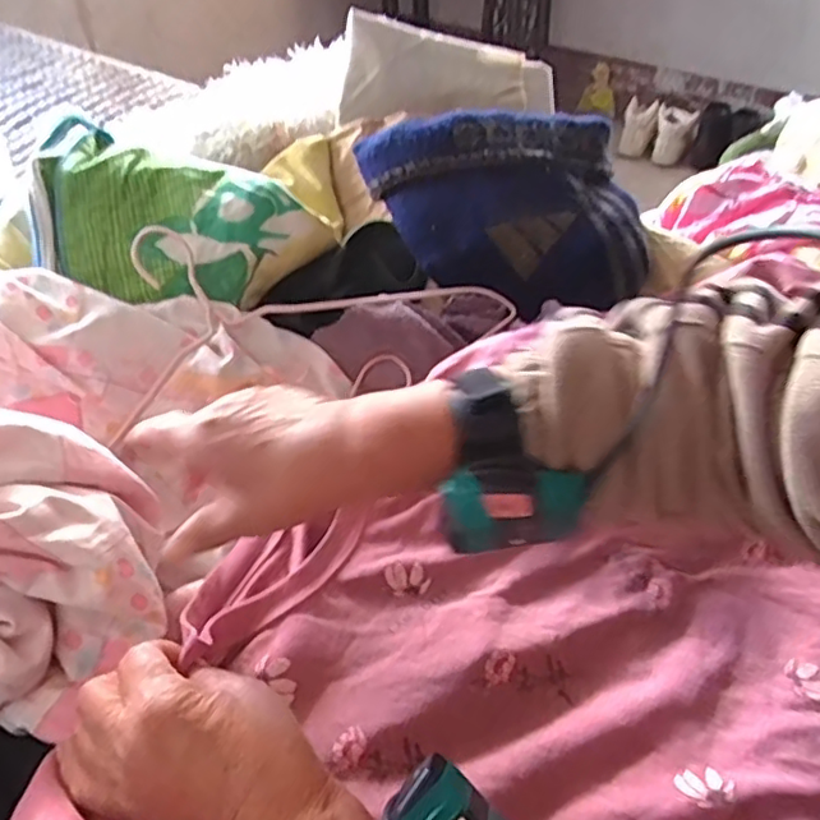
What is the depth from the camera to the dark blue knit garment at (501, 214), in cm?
67.1
